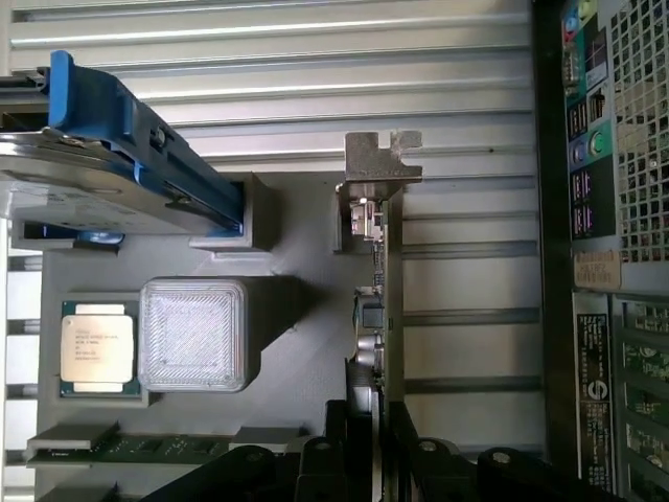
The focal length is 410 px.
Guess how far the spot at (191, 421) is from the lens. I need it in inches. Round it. The depth is 9 in.
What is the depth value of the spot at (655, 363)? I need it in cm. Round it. Maybe 18 cm.
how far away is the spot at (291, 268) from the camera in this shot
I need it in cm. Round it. Approximately 24 cm.
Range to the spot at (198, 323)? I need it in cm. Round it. About 10 cm.
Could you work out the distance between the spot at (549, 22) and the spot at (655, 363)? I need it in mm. About 184 mm.
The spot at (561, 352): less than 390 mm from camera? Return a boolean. True
